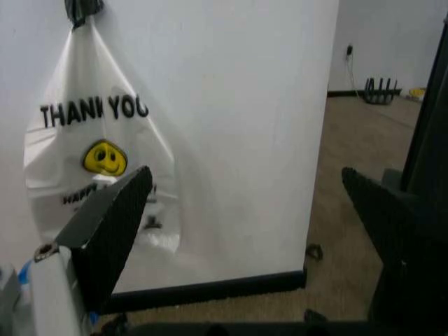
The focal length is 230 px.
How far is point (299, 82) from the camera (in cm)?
51.3
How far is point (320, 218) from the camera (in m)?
0.984
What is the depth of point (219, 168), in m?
0.550
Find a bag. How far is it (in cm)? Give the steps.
Pixel: (92, 132)
Edge pixels: (25, 140), (160, 134)
Size in pixels = sqrt((160 - 25)^2 + (140 - 134)^2) = 135 px
Physical size: about 26.6 cm
Distance = focal length * physical size / size in pixels = 230 * 26.6 / 135 = 45.3 cm
